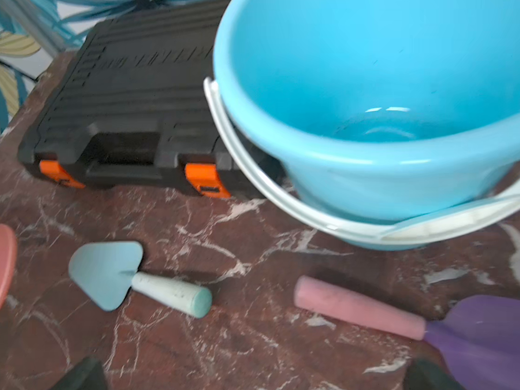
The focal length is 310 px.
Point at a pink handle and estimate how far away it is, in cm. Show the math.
Location: (321, 297)
Endpoints: (295, 289), (424, 328)
Apparent size = √((424 − 295)² + (328 − 289)²) = 135 px
Real size ≈ 10.4 cm
Distance from the camera = focal length × real size ÷ apparent size = 310 × 10.4 ÷ 135 = 23.9 cm
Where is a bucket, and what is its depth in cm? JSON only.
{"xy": [423, 50], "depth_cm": 29.0}
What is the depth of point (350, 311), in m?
0.257
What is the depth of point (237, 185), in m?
0.321
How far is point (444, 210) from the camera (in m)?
0.175
